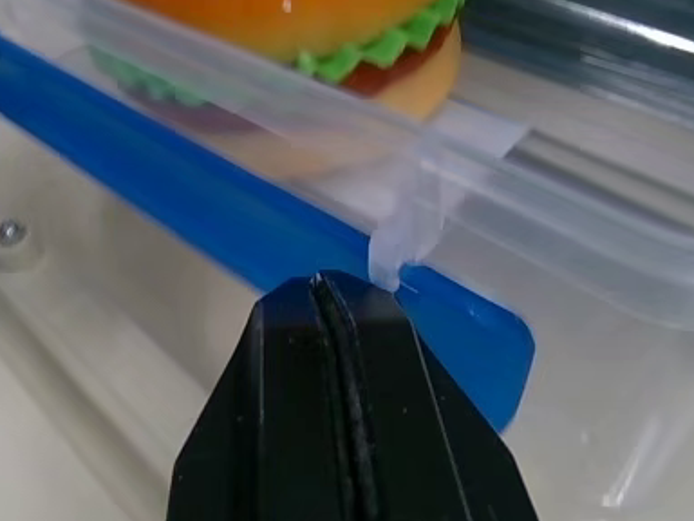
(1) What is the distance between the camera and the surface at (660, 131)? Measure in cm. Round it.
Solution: 18 cm
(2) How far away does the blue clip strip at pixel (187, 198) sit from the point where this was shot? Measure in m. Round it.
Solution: 0.14 m
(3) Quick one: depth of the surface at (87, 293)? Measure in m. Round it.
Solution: 0.20 m
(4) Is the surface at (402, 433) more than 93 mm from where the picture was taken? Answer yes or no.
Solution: no
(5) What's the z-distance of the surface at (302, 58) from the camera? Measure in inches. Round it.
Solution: 6 in
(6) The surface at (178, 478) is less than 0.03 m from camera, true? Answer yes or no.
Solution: no
